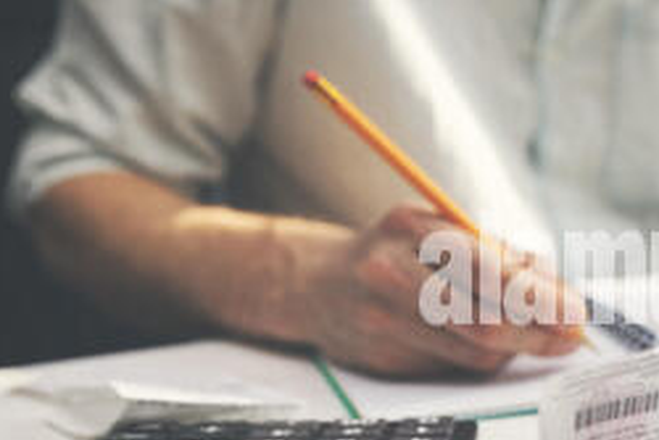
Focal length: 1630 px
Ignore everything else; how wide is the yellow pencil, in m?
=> 0.008 meters or so.
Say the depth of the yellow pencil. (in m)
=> Looks like 0.716 meters.
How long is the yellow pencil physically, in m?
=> Around 0.175 meters, longest side.
